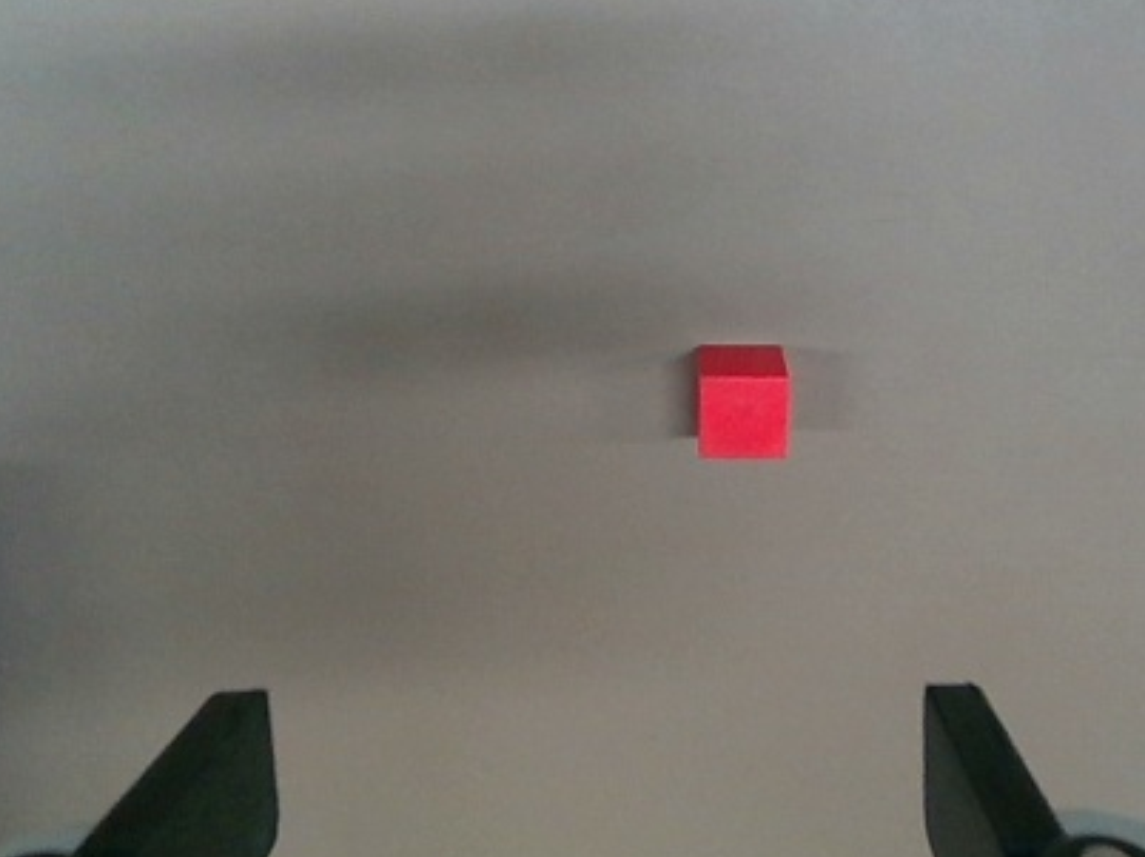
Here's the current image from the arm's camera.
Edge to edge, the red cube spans 4 cm.
